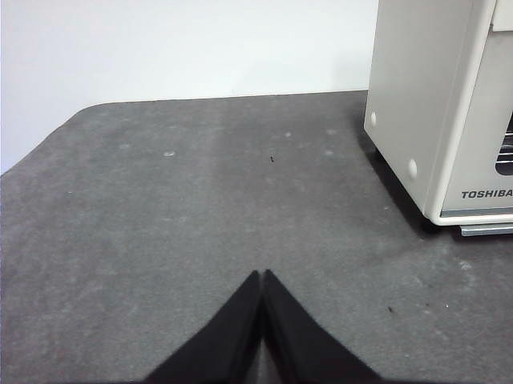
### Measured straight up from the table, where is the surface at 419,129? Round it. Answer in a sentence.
Relative to the table, the height of the surface at 419,129 is 9 cm.

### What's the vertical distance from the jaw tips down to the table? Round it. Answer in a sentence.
The tool tip's height over the table is 12 cm.

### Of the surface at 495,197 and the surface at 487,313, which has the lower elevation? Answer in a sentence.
The one that's lower is the surface at 487,313.

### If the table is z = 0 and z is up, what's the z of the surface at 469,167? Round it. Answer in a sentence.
Relative to the table, the height of the surface at 469,167 is 8 cm.

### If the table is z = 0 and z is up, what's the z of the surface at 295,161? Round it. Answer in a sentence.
The surface at 295,161 is 0 cm above the table.

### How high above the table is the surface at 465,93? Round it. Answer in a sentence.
The surface at 465,93 is 14 cm above the table.

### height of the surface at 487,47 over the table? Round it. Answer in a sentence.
Measured up from the table, the surface at 487,47 is at 17 cm.

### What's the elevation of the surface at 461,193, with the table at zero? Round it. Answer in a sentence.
Measured up from the table, the surface at 461,193 is at 5 cm.

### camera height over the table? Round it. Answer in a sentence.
The lens's height over the table is 21 cm.

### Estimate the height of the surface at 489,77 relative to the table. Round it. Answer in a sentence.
The surface at 489,77 is 15 cm above the table.

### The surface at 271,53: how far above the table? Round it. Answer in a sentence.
The surface at 271,53 is 8 cm above the table.

